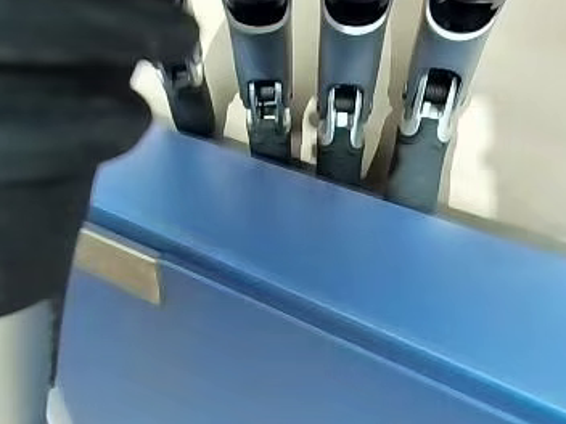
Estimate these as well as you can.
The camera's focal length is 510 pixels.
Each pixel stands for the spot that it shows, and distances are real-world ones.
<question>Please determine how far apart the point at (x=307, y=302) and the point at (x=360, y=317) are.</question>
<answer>Just about 1.1 centimetres.</answer>
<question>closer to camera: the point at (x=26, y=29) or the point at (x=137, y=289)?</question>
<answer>The point at (x=26, y=29).</answer>
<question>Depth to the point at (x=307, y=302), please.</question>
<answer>That's 9.9 centimetres.</answer>
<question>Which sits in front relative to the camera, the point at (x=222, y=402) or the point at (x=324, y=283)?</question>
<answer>The point at (x=324, y=283) is in front.</answer>
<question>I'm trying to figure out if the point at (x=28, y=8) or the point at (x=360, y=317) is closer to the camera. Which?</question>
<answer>The point at (x=28, y=8), by the look of it.</answer>
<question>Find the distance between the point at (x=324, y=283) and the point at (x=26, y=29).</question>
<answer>They're about 7.2 centimetres apart.</answer>
